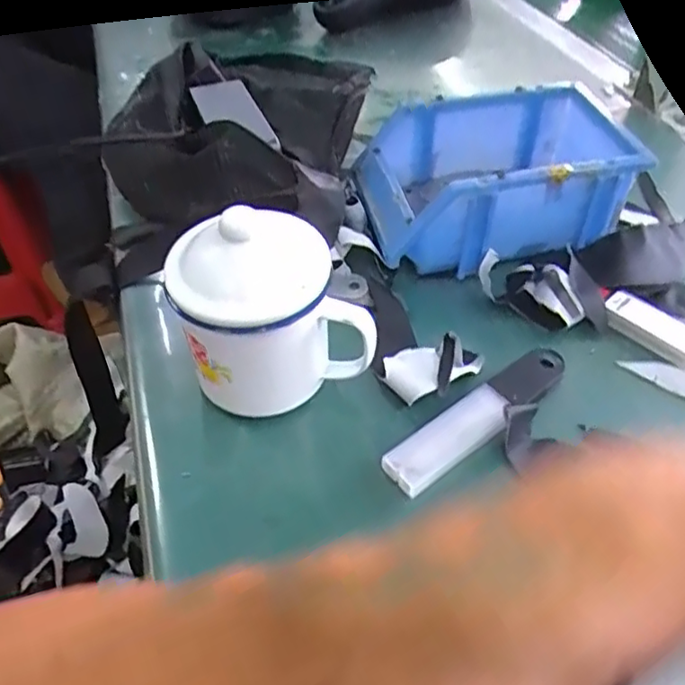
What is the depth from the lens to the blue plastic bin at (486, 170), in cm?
46.0
